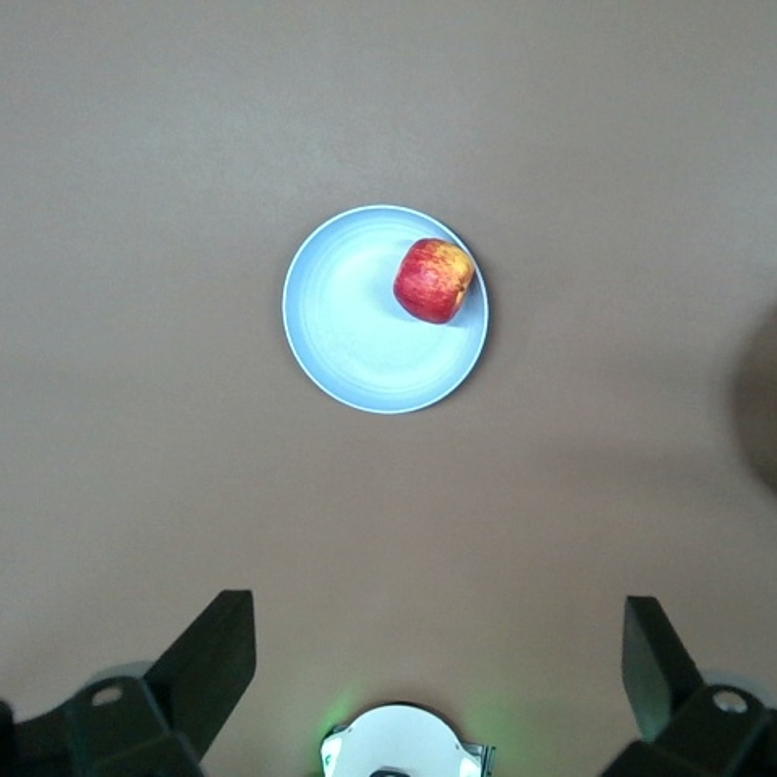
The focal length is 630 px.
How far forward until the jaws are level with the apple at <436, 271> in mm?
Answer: 388 mm
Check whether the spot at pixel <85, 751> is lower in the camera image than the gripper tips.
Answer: yes
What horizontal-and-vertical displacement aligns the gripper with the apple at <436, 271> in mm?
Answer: 27 mm to the left, then 135 mm up
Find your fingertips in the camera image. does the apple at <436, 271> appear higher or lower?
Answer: higher
